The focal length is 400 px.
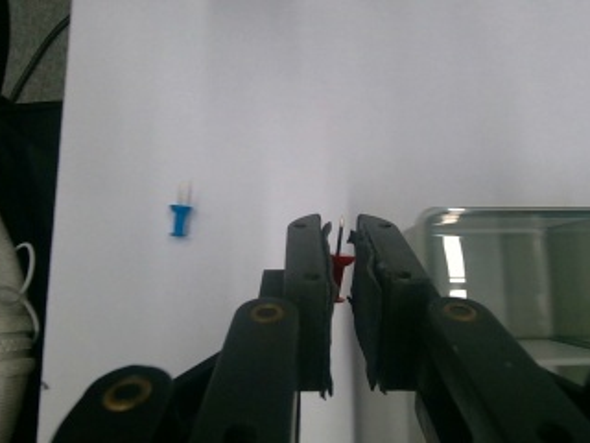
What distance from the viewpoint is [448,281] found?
16.9 centimetres

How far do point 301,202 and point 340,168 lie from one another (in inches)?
0.89

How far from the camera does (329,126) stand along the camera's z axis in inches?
7.00

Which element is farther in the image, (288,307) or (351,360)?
(351,360)

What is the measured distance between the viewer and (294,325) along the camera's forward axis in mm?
65

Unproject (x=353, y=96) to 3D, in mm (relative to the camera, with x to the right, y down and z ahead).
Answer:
(26, -56, 180)

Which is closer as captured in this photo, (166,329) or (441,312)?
(441,312)

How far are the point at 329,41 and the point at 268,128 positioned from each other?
0.05 m

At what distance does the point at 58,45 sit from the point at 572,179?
104.9cm

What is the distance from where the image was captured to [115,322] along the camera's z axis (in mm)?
165

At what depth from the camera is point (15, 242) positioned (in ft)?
0.80

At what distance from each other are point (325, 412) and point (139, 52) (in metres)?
0.17

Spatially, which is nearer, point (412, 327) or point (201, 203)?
point (412, 327)

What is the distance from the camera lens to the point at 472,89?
0.18 metres

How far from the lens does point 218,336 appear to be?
16.5 cm

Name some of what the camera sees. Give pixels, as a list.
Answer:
- small red plastic push pin (340, 268)

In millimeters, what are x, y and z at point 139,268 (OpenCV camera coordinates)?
(-65, 20, 168)

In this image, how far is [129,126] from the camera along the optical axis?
6.92 inches
